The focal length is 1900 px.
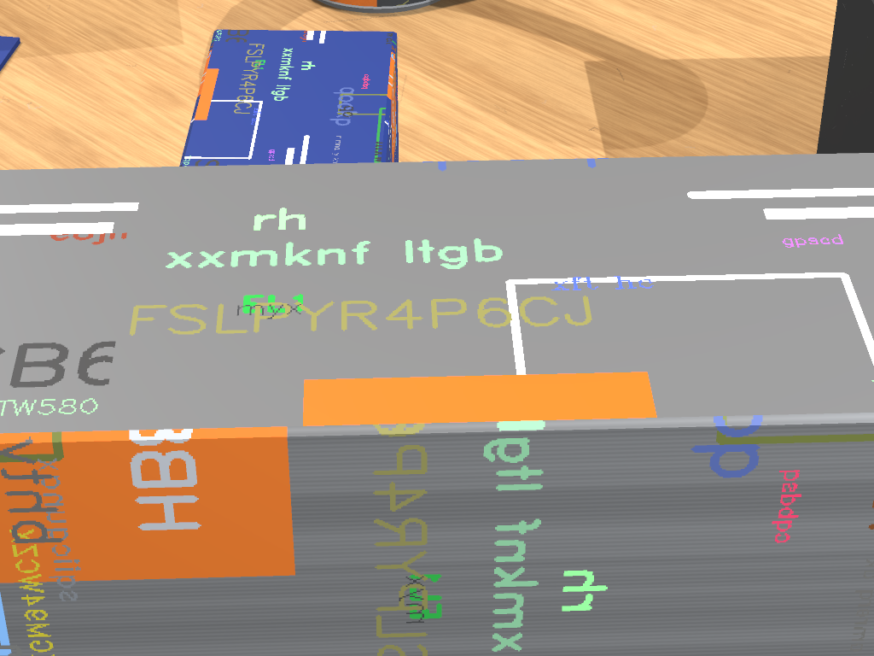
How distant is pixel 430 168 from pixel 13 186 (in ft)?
0.180

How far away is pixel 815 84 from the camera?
72.4 cm

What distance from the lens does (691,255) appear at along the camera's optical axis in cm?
23.6

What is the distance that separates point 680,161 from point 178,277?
0.070 m

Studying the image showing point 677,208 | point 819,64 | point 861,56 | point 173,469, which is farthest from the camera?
point 819,64

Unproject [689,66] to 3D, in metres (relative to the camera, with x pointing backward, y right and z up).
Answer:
(-0.736, 0.098, 0.101)

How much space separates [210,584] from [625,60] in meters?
0.545

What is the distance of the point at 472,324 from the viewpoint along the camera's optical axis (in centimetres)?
22.4

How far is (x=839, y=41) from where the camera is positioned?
59.6cm

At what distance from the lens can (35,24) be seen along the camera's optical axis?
76.4 centimetres

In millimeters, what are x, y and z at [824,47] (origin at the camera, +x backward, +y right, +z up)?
(-748, 153, 110)

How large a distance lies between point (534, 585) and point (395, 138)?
19.4 cm

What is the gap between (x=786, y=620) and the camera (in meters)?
0.228

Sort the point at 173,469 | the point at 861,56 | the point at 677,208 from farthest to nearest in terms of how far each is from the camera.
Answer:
the point at 861,56
the point at 677,208
the point at 173,469

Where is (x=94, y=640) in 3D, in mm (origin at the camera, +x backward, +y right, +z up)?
(-225, -41, -37)

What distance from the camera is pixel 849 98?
1.920 ft

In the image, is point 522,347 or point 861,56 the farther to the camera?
point 861,56

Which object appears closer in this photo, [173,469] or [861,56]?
[173,469]

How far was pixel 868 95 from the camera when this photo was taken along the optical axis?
1.848 feet

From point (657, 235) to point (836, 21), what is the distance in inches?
15.03

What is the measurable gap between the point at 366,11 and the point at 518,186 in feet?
1.754

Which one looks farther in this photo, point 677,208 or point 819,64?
point 819,64

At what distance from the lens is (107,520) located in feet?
0.703
